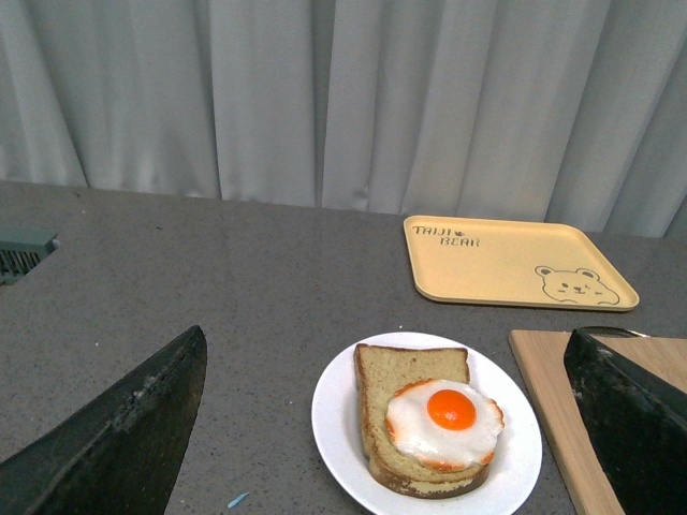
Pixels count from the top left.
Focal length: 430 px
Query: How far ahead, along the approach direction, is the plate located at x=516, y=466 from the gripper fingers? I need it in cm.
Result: ~13.6 centimeters
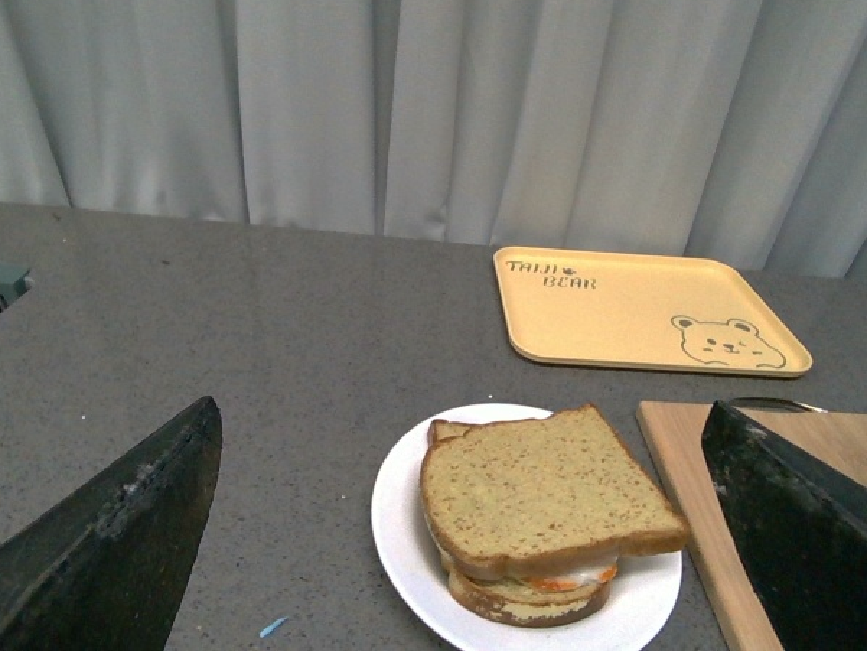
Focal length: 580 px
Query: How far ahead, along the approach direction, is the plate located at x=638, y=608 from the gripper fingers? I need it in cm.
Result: ~12.3 centimeters
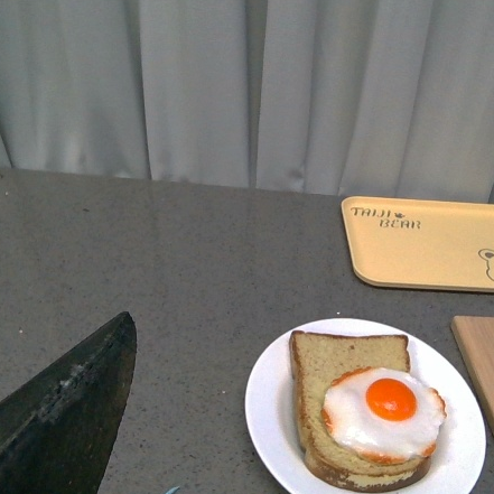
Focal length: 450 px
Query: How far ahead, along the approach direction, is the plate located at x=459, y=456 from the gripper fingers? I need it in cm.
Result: ~13.8 centimeters
